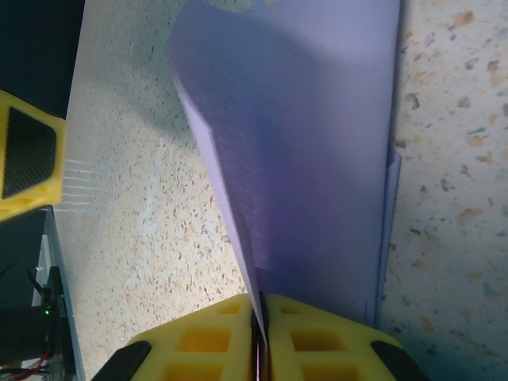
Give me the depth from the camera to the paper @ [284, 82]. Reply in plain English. In this image, the depth of the paper is roughly 10.6cm.
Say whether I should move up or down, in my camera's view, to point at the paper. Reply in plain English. In the wrist camera frame, the gripper points at the paper by going up.
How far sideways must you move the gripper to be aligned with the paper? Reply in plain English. Measured sideways from the fingers, the position of the paper is 0.8cm right.
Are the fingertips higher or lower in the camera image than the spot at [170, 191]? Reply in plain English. In the camera image, the fingertips appear lower than the spot at [170, 191].
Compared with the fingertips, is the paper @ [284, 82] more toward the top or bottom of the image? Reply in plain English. The paper @ [284, 82] is nearer the top of the image than the fingertips.
